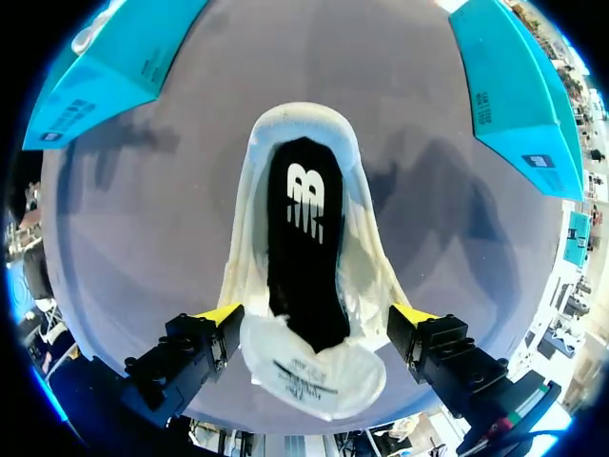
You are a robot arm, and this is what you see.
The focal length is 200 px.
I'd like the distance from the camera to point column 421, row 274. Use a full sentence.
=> Point column 421, row 274 appears at a camera distance of 0.220 m.
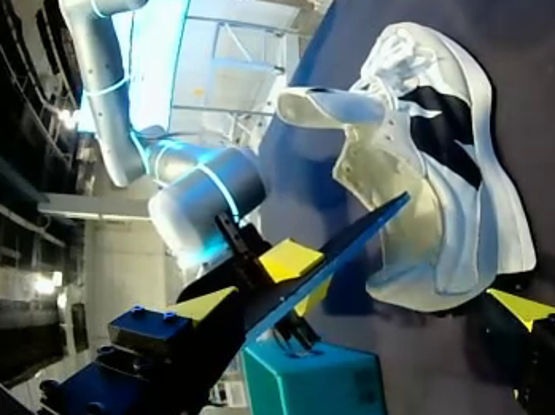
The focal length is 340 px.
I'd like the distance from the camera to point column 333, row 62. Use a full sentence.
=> Point column 333, row 62 appears at a camera distance of 0.569 m.
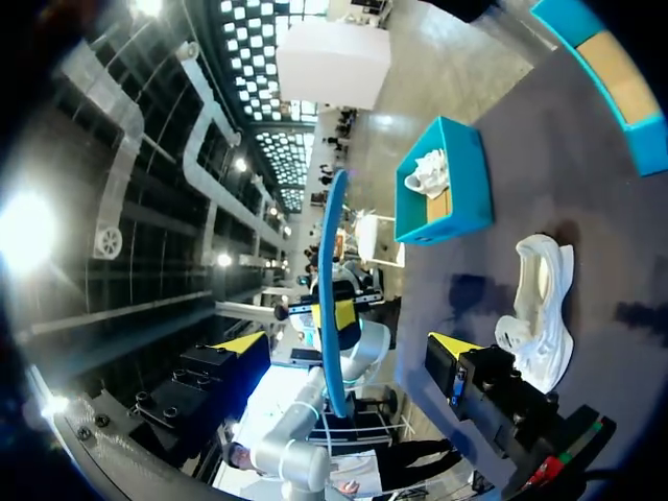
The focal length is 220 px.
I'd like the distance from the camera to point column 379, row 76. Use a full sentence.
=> Point column 379, row 76 appears at a camera distance of 4.072 m.
